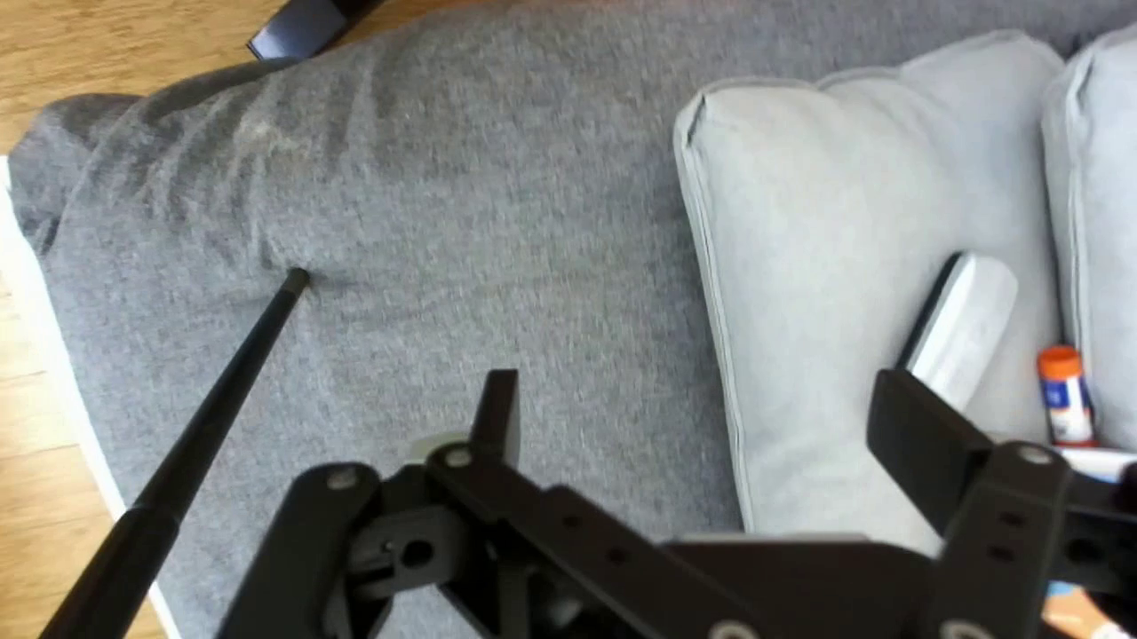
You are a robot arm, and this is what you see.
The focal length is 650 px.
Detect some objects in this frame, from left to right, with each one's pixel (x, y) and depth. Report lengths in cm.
- light gray pillow: [824, 216]; 49.0 cm
- glue stick: [1066, 399]; 54.0 cm
- light gray pillow: [1090, 119]; 47.2 cm

